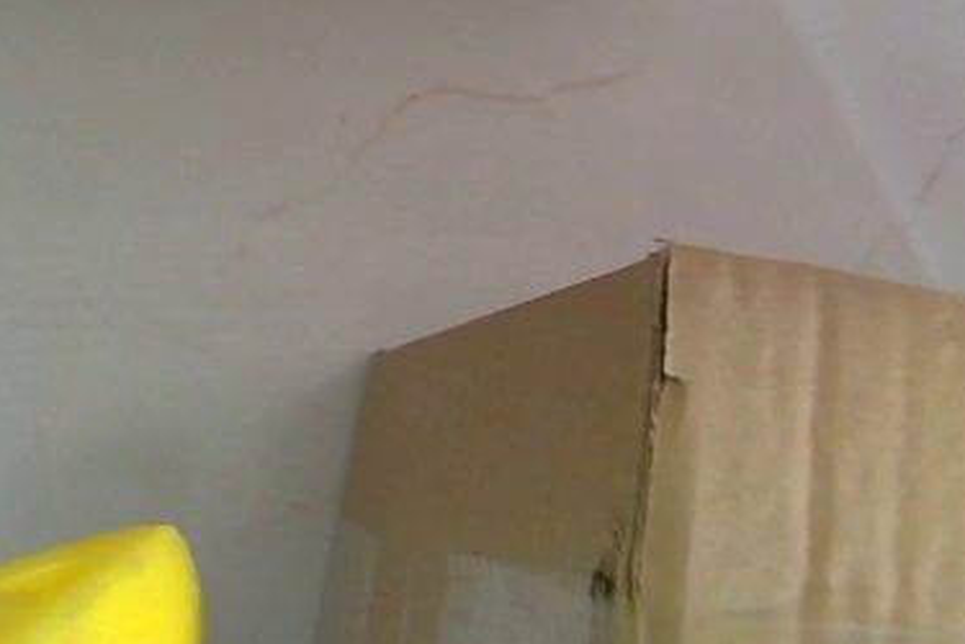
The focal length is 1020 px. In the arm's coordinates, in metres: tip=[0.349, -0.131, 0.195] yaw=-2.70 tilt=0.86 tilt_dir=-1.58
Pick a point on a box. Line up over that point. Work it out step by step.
Box: at (706, 537)
Spot straight below the gripper: (306, 543)
Offset right in the picture ≈ 0.018 m
Offset up in the picture ≈ 0.003 m
Picture right, in the arm's axes = (cos(yaw), sin(yaw)) = (cos(-2.70), sin(-2.70)) = (-0.904, -0.427)
Picture up, in the arm's axes = (-sin(yaw), cos(yaw)) = (0.427, -0.904)
Move = offset right × picture right + offset up × picture up = 0.018 × (-0.904, -0.427) + 0.003 × (0.427, -0.904) = (-0.015, -0.010) m
Goal = tip + move = (0.349, -0.131) + (-0.015, -0.010) = (0.334, -0.141) m
Length of the move = √((-0.015)² + (-0.010)²) = 0.018 m
Lined up already (within 0.02 m)? 0.018 < 0.02, so yes
